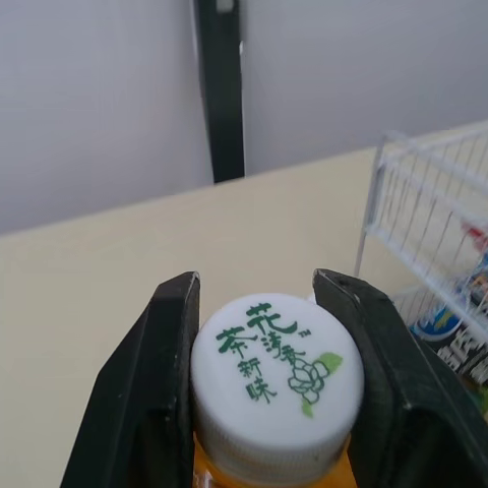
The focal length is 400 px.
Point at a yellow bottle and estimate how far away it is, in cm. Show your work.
Pixel: (277, 375)
Endpoints: (192, 390), (362, 390)
Apparent span = 362 - 192 = 170 px
Real span ~ 2.8 cm
Distance from the camera = focal length * real span / apparent span = 400 * 2.8 / 170 = 6.6 cm
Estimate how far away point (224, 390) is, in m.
0.066
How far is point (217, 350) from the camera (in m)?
0.072
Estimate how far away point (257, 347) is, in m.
0.071
